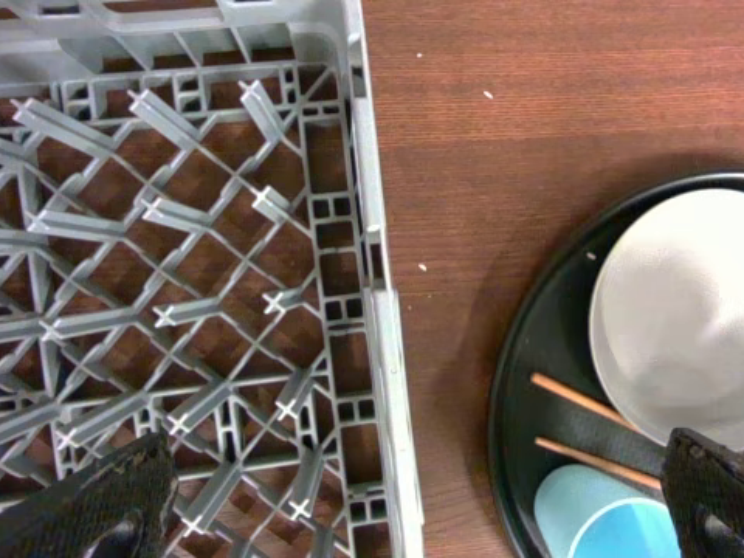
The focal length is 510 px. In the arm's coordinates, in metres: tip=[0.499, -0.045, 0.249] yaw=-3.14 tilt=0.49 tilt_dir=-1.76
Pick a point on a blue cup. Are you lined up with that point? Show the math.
Blue cup: pixel (623, 520)
Going straight down, the gripper lands at: (388, 355)
Gap right in the image ~ 0.150 m
Gap up in the image ~ -0.109 m
Image right, in the arm's axes = (cos(yaw), sin(yaw)) = (cos(-3.14), sin(-3.14)) = (-1.000, -0.002)
Image up, in the arm's axes = (-sin(yaw), cos(yaw)) = (0.002, -1.000)
Move = gap right * image right + gap up * image up = 0.150 * (-1.000, -0.002) + (-0.109) * (0.002, -1.000) = (-0.150, 0.109) m
New position = tip + move = (0.499, -0.045) + (-0.150, 0.109) = (0.349, 0.064) m
Length of the move = sqrt((-0.150)**2 + 0.109**2) = 0.185 m
Lined up (within 0.02 m)? 0.185 >= 0.02, so no
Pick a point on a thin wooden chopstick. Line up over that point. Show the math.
Thin wooden chopstick: pixel (623, 471)
Going straight down, the gripper lands at: (388, 355)
Gap right in the image ~ 0.175 m
Gap up in the image ~ -0.097 m
Image right, in the arm's axes = (cos(yaw), sin(yaw)) = (cos(-3.14), sin(-3.14)) = (-1.000, -0.002)
Image up, in the arm's axes = (-sin(yaw), cos(yaw)) = (0.002, -1.000)
Move = gap right * image right + gap up * image up = 0.175 * (-1.000, -0.002) + (-0.097) * (0.002, -1.000) = (-0.175, 0.097) m
New position = tip + move = (0.499, -0.045) + (-0.175, 0.097) = (0.324, 0.052) m
Length of the move = sqrt((-0.175)**2 + 0.097**2) = 0.200 m
Lined up already (within 0.02 m)? 0.200 >= 0.02, so no
